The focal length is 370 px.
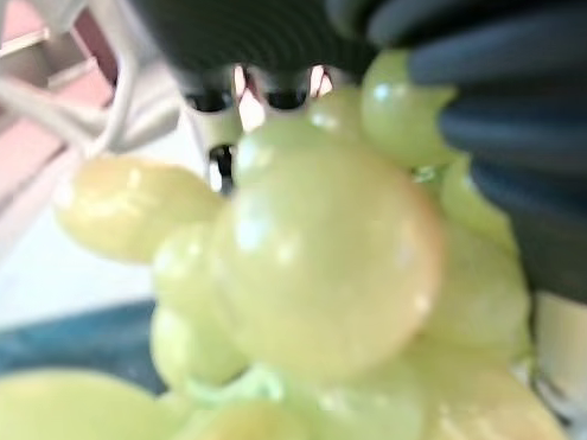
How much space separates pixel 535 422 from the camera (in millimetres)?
66

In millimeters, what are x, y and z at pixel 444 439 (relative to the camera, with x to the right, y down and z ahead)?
(31, 45, 69)

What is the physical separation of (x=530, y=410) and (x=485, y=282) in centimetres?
2.7

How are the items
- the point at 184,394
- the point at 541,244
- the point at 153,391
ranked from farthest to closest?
the point at 153,391, the point at 184,394, the point at 541,244

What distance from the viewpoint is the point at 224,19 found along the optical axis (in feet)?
0.256

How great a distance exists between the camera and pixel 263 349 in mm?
65

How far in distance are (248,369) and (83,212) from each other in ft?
0.177

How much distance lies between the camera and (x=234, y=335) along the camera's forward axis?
0.228ft

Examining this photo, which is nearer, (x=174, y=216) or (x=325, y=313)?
(x=325, y=313)

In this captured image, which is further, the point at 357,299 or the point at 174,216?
the point at 174,216

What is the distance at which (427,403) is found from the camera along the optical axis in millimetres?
71

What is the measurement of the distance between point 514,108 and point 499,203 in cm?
1.8

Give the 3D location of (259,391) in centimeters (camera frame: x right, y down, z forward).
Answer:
(-0.7, 3.3, 7.0)

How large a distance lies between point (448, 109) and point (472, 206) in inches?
0.89

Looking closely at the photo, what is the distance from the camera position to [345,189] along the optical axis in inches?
2.57

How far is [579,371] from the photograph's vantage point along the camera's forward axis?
6.8cm

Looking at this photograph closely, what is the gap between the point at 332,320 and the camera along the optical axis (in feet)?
0.207

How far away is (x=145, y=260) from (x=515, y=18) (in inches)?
3.45

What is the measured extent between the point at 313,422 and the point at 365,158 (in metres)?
0.051

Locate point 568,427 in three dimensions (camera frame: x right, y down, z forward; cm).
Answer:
(6.4, 4.8, 7.7)

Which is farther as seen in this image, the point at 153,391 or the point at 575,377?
the point at 153,391

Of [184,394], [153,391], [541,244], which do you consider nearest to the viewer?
[541,244]

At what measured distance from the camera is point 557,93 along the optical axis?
47mm
